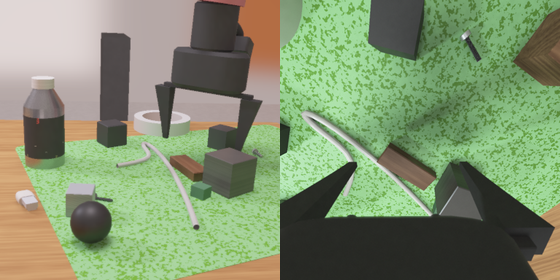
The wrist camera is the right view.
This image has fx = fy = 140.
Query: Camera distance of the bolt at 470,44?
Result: 12.6 centimetres.
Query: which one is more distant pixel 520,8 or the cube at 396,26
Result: Pixel 520,8.
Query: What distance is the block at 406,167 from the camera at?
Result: 16.7 centimetres.
